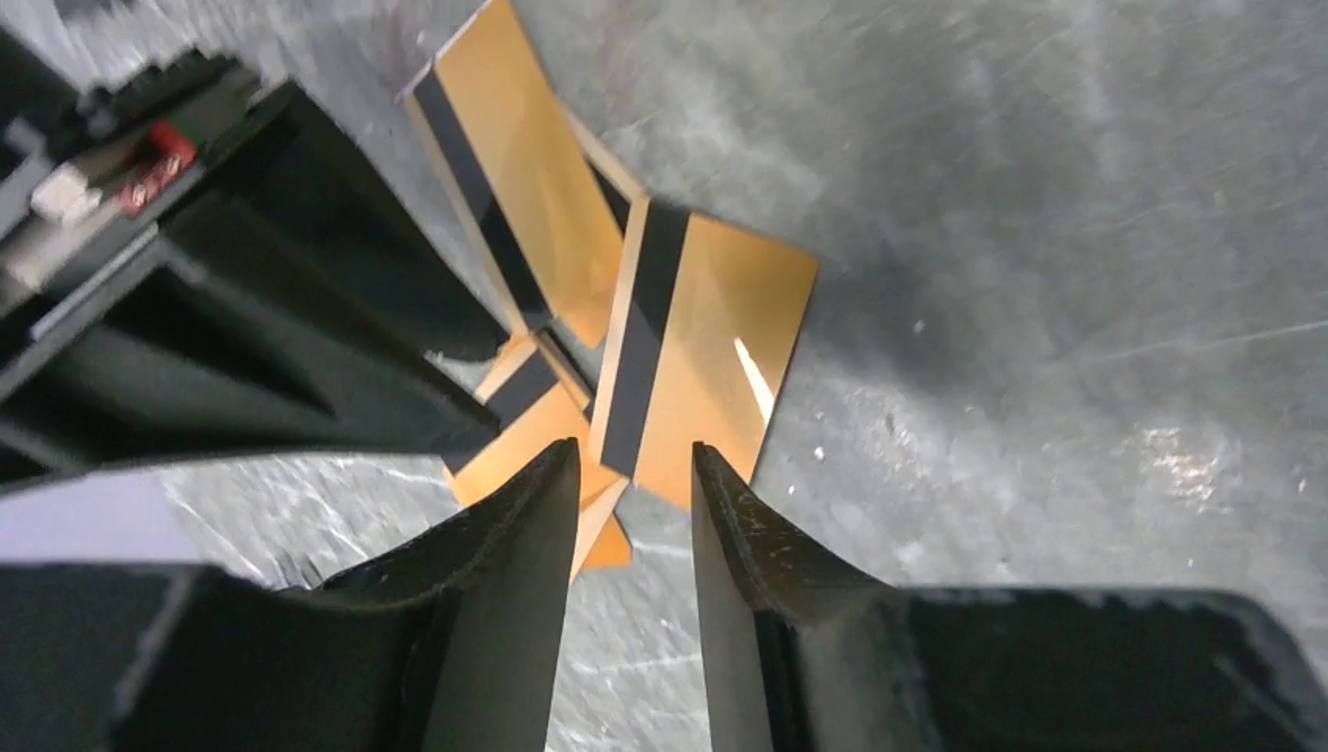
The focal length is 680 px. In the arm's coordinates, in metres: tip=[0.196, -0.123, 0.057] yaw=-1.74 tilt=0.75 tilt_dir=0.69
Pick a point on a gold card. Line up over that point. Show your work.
Gold card: pixel (486, 110)
Going straight down, the gripper lands at: (736, 389)
Offset right in the image ≈ -0.091 m
Offset up in the image ≈ 0.068 m
Image right, in the arm's axes = (cos(yaw), sin(yaw)) = (cos(-1.74), sin(-1.74)) = (-0.168, -0.986)
Image up, in the arm's axes = (-sin(yaw), cos(yaw)) = (0.986, -0.168)
Move = offset right · image right + offset up · image up = -0.091 · (-0.168, -0.986) + 0.068 · (0.986, -0.168) = (0.082, 0.078) m
Goal = tip + move = (0.196, -0.123) + (0.082, 0.078) = (0.278, -0.045) m
Distance to move = √(0.082² + 0.078²) = 0.113 m
Lined up before the move (within 0.02 m)? 0.113 ≥ 0.02, so no
